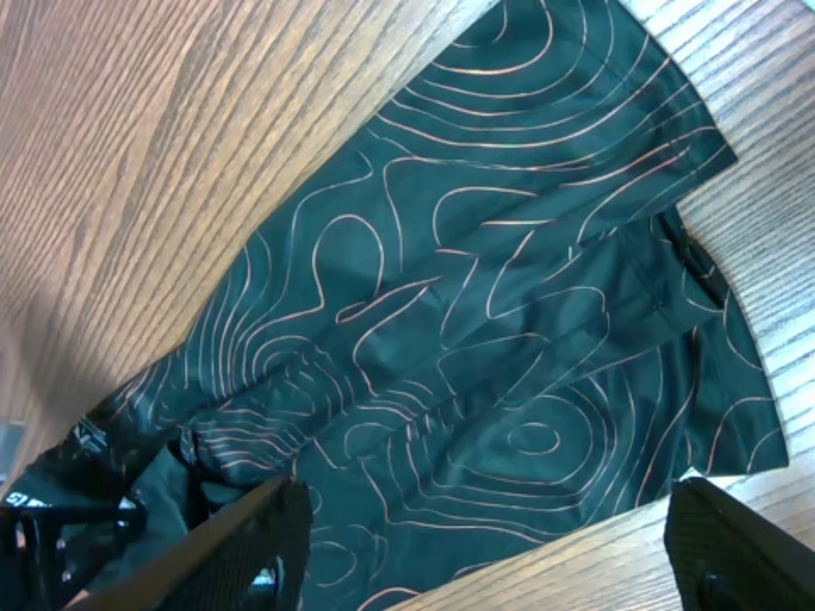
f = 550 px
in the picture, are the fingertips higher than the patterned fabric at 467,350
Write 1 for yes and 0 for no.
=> 0
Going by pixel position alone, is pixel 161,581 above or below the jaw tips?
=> below
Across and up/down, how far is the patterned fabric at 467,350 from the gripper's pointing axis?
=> left by 0.5 inches and down by 2.8 inches
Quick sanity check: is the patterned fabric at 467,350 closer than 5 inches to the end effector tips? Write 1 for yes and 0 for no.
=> 0
